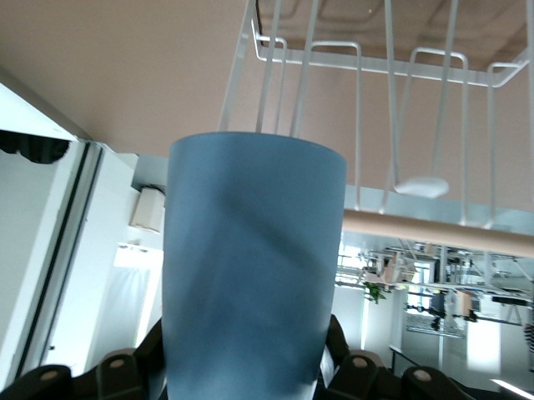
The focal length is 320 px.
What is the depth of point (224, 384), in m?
0.10
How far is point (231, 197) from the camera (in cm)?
10.1
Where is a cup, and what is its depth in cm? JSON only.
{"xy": [250, 267], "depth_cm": 10.1}
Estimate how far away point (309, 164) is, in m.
0.11
